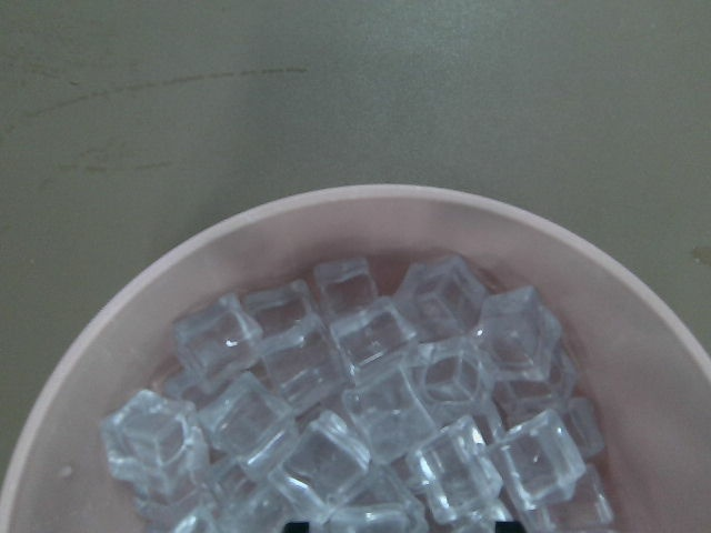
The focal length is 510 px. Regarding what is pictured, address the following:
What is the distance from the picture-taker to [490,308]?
17.3 cm

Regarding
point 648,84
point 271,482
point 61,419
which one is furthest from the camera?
point 648,84

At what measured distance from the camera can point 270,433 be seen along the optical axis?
0.540 ft

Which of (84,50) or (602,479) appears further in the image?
(84,50)

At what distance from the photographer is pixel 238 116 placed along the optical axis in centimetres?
24.3

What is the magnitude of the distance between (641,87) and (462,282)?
15.5 cm

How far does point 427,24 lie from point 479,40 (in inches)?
1.04

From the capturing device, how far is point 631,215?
24.0 cm

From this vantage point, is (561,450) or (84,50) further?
(84,50)

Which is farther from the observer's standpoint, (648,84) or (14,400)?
(648,84)

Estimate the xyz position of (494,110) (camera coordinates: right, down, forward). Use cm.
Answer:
(6.6, -7.4, 24.5)

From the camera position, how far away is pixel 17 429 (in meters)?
0.226

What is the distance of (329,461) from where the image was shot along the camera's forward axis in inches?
6.34

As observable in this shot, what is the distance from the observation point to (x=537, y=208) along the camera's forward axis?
240mm

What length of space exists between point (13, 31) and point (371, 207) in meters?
0.220

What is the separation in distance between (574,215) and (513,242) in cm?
10.6

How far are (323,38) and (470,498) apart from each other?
20.9 cm

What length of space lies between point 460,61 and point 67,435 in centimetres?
22.2

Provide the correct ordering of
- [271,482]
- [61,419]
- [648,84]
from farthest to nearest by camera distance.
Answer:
[648,84] → [271,482] → [61,419]

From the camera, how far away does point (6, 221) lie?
236mm

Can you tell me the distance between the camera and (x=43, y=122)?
0.241 metres

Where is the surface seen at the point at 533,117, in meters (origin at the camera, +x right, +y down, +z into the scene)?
(0.084, -0.070, 0.245)

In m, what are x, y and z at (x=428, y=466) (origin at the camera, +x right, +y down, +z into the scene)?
(0.023, 0.064, 0.163)
